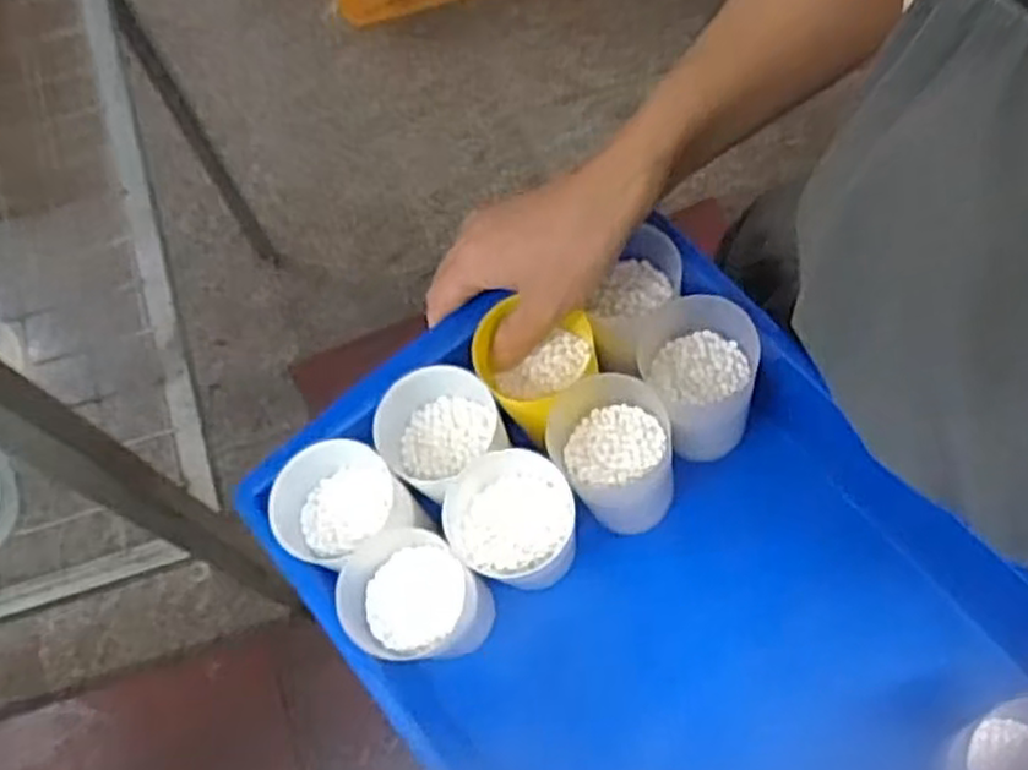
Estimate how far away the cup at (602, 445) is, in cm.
51.5
